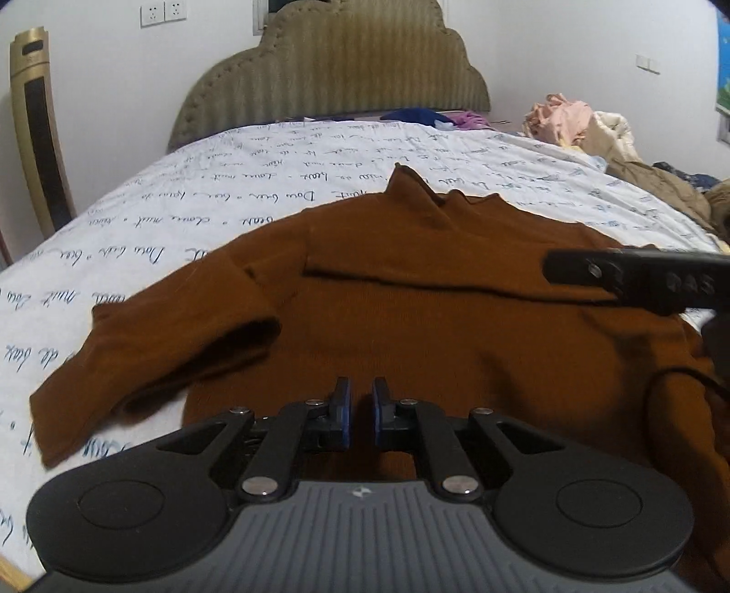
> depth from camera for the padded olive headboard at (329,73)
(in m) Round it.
The camera is 1.22 m from the padded olive headboard at (329,73).
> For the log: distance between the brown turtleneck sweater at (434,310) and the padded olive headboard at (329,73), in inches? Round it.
Around 56 in.
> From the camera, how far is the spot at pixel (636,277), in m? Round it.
Somewhere near 0.12 m.
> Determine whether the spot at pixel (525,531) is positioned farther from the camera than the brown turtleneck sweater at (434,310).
No.
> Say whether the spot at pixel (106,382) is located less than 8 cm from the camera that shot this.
No.
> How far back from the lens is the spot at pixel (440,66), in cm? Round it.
It's about 161 cm away.
